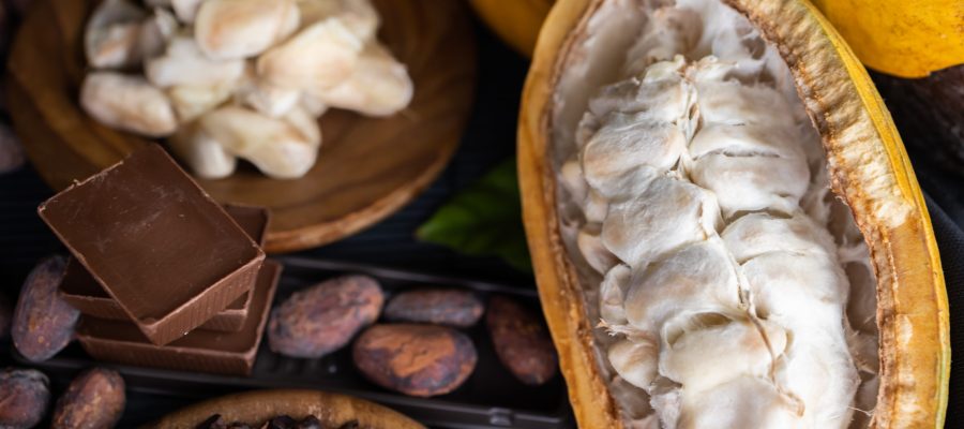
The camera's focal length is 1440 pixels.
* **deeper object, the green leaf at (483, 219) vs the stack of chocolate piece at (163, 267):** The green leaf
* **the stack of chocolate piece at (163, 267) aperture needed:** 4.5 cm
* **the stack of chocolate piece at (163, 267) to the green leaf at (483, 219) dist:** 8.9 cm
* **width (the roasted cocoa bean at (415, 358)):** 1.4 cm
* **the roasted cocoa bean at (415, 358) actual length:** 2.5 cm
